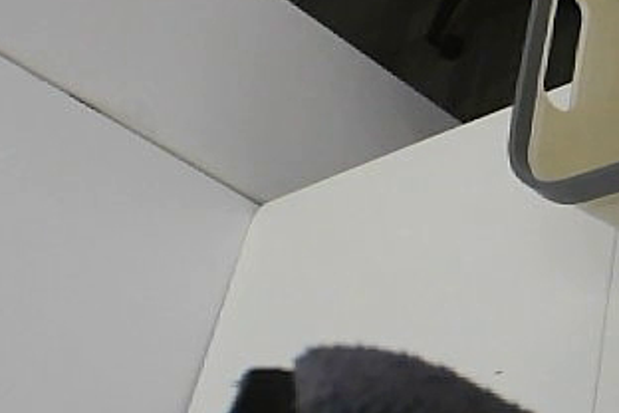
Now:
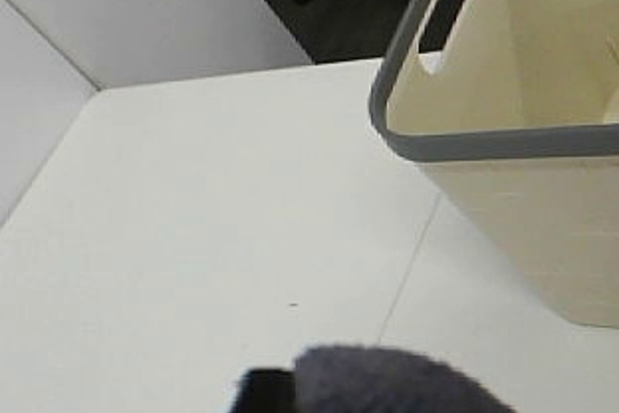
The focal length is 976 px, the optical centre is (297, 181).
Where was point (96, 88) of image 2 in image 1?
[257, 204]
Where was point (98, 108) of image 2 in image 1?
[263, 223]
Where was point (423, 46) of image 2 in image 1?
[549, 84]
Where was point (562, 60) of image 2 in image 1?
out of view
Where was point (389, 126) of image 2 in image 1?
[536, 174]
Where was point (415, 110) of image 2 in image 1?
[559, 151]
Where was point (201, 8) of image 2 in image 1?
[336, 101]
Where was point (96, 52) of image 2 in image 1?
[249, 170]
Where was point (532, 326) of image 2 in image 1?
out of view
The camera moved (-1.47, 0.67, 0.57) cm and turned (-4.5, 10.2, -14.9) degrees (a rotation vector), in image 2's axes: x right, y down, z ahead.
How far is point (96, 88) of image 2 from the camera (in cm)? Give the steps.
Match in image 1: (257, 204)
Lens distortion: small
Corrected for the turn = (257, 204) rotated by (4.5, -10.2, 14.9) degrees = (87, 93)
Parallax in x = 87 − 96 = -9 px, too small to triangulate
Depth ≈ 132.5 cm
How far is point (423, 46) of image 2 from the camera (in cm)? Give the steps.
Match in image 1: (549, 84)
Lens distortion: small
Corrected for the turn = (549, 84) rotated by (4.5, -10.2, 14.9) degrees = (399, 55)
Parallax in x = 399 − 423 = -24 px
Pixels from centre = 399 − 297 = 102 px
Depth = (focal length × move right − pixels from centre × move ahead) ÷ parallax = (976 × (-1.47) − 102 × 0.57) ÷ (-24) = (-1434.72 − 58.14) ÷ (-24) = -1492.86 ÷ (-24) = 62.2 cm
